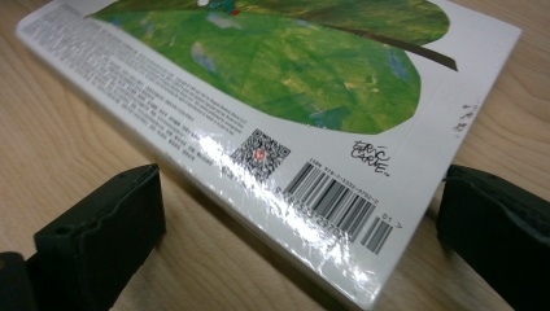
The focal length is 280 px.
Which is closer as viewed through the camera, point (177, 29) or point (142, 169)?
point (142, 169)

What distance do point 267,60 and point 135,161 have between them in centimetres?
6.3

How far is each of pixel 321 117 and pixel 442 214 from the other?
0.045m

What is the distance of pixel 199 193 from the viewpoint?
100mm

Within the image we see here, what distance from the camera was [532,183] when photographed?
0.102 meters

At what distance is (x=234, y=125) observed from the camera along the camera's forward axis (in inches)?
3.51

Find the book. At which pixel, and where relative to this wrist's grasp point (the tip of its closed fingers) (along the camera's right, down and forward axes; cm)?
[337, 195], offset (0.9, 0.4, -3.5)

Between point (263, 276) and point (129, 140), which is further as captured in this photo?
point (129, 140)

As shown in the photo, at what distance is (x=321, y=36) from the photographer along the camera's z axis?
0.340ft

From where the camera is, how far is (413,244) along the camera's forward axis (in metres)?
0.092

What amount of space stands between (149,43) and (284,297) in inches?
3.99

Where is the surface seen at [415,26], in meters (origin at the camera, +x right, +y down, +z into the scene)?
(0.053, -0.048, 0.104)

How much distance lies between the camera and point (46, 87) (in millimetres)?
123

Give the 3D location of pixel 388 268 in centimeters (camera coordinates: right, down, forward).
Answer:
(2.8, 2.8, 6.9)

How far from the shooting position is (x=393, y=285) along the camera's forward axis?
0.087m

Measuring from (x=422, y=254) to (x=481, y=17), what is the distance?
9.1cm

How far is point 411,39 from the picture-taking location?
101mm

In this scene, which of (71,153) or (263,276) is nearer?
(263,276)
